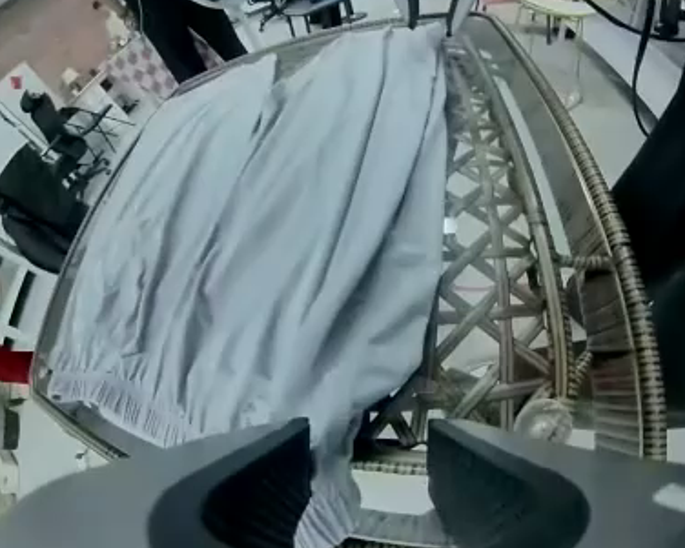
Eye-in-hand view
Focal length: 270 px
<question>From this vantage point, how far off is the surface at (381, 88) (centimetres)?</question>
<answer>24.7</answer>
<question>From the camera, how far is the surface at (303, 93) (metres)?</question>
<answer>0.288</answer>
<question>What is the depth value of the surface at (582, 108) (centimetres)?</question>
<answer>100.5</answer>
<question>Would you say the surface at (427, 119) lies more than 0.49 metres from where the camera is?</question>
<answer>No</answer>
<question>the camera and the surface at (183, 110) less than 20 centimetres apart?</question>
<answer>No</answer>
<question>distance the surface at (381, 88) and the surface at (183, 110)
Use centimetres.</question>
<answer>35.7</answer>
